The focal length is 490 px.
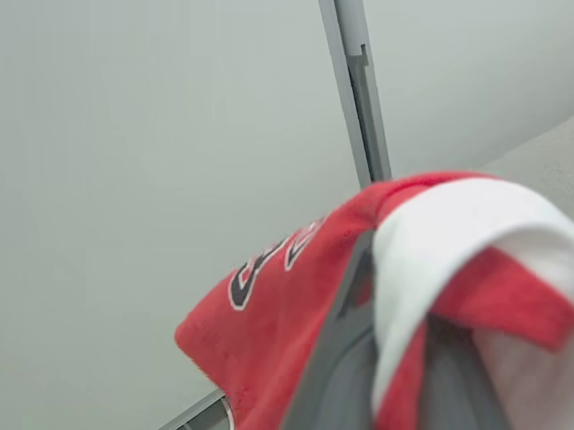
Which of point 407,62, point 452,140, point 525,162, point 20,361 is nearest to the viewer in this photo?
point 525,162

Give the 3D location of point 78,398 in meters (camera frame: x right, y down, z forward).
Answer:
(-0.264, 0.239, 0.713)

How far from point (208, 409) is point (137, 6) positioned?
2.095 ft

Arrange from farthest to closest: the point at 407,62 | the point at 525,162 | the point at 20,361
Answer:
1. the point at 407,62
2. the point at 20,361
3. the point at 525,162

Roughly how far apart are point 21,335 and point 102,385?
0.420 ft

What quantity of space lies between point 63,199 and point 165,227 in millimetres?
122

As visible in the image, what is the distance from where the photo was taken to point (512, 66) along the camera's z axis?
0.939 metres

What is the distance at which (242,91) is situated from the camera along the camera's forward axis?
69.8 centimetres

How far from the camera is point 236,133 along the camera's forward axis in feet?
2.336

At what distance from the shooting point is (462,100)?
0.903 m

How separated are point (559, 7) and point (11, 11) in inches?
38.46

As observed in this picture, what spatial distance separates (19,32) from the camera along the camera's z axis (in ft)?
1.856

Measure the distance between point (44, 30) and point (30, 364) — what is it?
0.391 metres

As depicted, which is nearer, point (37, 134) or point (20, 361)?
point (37, 134)

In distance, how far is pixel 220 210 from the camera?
2.407ft

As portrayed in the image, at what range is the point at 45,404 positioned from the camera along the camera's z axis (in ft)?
2.278

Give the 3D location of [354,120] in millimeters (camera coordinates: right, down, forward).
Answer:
(112, -158, 804)

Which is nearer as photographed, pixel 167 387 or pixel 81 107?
pixel 81 107

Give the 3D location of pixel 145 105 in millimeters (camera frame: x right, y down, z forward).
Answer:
(-166, -134, 645)

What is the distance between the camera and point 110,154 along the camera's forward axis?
643 millimetres

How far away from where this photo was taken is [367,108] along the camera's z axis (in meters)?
0.811

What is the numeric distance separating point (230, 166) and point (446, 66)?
43.8cm
